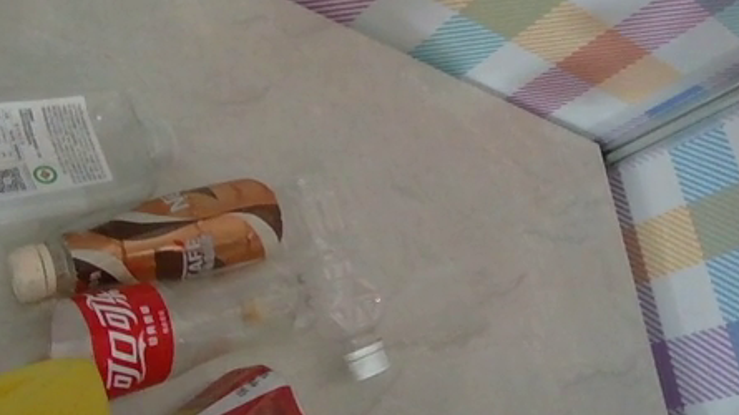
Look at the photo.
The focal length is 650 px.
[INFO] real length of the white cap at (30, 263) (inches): 1.2
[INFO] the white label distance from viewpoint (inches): 14.6
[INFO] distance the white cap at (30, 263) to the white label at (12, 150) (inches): 2.6
